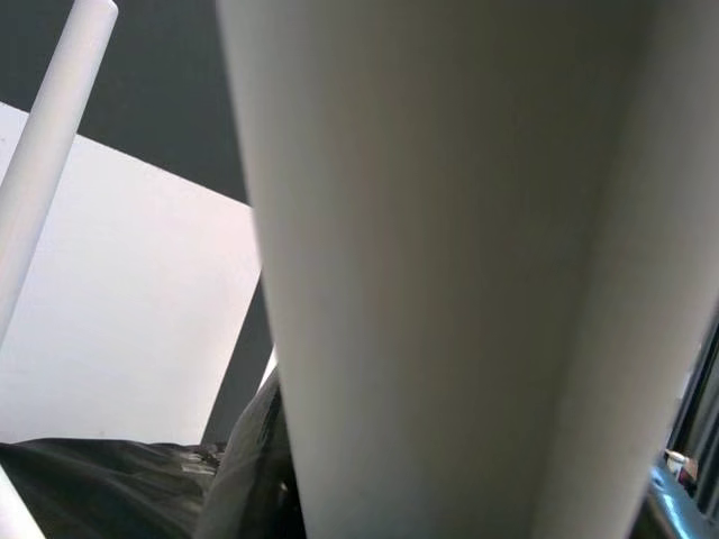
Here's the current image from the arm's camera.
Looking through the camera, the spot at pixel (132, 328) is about 0.589 meters away.
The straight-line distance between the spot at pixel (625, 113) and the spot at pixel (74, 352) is 0.637 meters.
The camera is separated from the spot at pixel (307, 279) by 0.054 meters.
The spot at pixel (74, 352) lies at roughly 0.544 meters from the camera.
